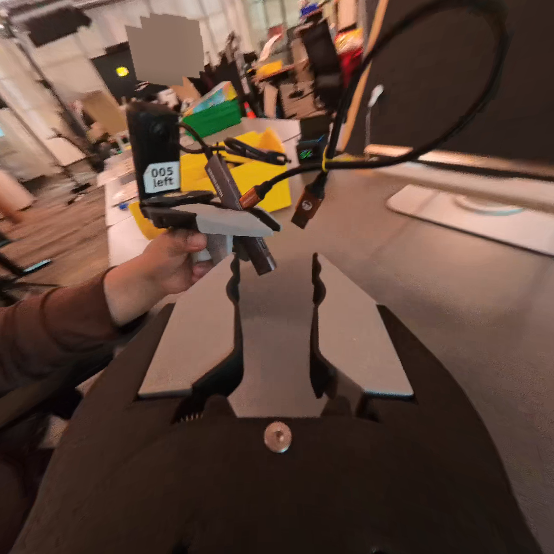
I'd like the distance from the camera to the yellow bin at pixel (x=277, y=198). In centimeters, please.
43.8
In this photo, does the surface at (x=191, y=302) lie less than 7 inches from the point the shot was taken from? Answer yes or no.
yes
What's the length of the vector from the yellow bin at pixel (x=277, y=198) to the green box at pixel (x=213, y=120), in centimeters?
97.7
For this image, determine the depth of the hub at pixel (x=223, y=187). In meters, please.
0.192
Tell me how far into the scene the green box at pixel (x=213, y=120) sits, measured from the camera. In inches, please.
44.5
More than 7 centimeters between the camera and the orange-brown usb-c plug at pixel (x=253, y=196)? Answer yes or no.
yes
